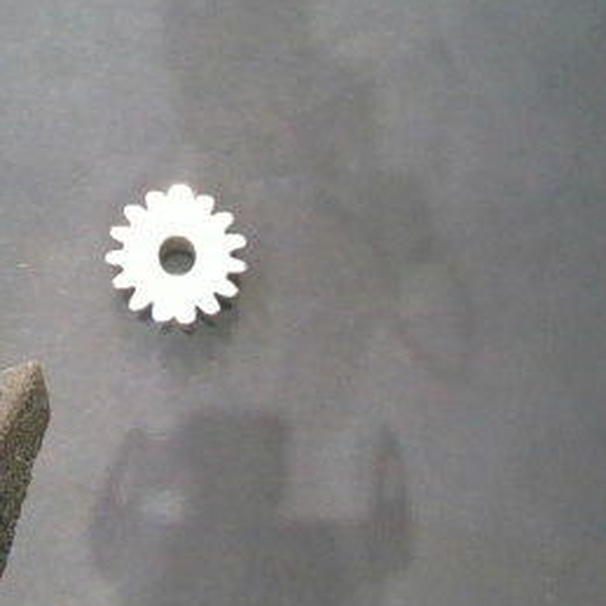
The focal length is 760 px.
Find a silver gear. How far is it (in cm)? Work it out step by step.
Location: (174, 223)
Opposite edges: (145, 204), (211, 314)
Size in pixels = √((211 − 145)² + (314 − 204)²) = 128 px
Real size ≈ 4.8 cm
Distance = focal length × real size ÷ size in pixels = 760 × 4.8 ÷ 128 = 28.5 cm
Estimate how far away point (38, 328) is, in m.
0.305
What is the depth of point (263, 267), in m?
0.314
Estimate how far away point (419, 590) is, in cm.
32.4
